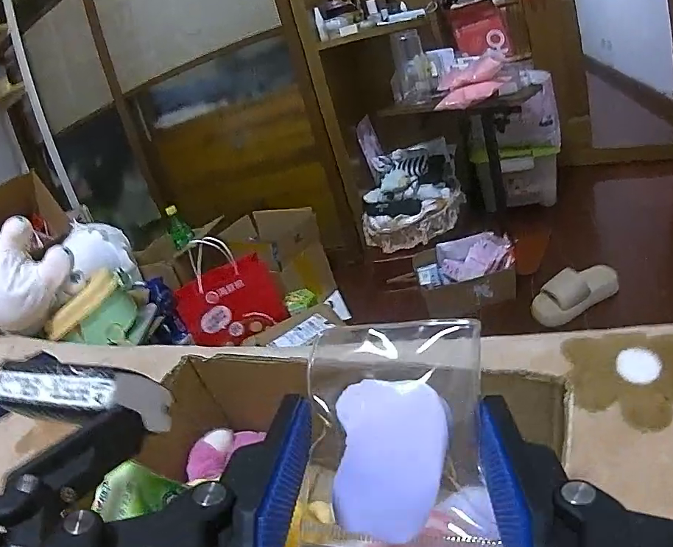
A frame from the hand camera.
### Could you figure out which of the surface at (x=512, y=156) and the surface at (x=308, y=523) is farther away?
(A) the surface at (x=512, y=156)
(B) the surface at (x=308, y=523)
(A) the surface at (x=512, y=156)

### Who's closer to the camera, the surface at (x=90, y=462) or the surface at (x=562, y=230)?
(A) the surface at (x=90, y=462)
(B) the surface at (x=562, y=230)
(A) the surface at (x=90, y=462)

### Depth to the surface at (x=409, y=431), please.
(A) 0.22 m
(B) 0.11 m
(B) 0.11 m

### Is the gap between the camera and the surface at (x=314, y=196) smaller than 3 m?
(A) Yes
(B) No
(A) Yes

